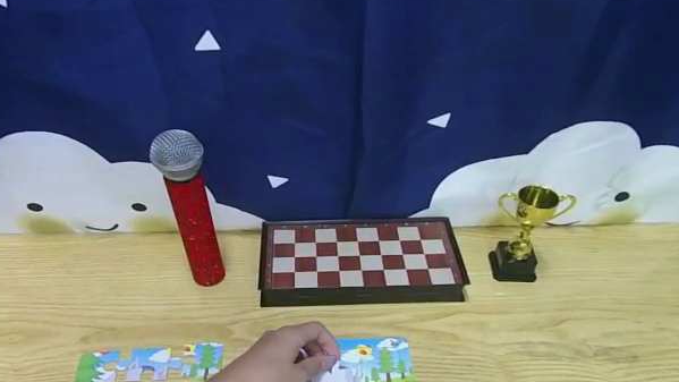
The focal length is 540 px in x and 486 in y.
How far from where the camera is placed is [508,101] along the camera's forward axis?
585mm

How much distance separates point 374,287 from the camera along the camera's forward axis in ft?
2.00

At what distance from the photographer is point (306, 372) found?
0.47 metres

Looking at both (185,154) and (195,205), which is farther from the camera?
(195,205)

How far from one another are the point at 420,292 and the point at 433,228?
10.2 centimetres

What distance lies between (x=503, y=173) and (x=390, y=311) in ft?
0.73

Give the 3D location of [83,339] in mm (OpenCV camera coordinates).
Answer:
(-281, 181, 575)

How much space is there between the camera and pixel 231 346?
580 millimetres

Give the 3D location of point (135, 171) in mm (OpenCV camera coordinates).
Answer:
(-237, -26, 620)

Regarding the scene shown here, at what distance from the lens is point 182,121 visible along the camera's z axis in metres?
0.57

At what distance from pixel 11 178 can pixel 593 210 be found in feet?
2.36

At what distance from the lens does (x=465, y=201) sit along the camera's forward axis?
674 millimetres

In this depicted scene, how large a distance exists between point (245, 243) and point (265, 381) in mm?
297

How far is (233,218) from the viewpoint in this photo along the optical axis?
73.5 centimetres

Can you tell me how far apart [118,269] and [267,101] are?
1.022ft

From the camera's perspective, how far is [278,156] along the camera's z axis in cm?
61.5

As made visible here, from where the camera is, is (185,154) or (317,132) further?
(317,132)

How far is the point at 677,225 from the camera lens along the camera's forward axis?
0.74 m

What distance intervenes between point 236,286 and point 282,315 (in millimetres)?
77

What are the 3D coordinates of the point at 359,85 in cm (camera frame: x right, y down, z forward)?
(1.9, -11.5, 53.8)
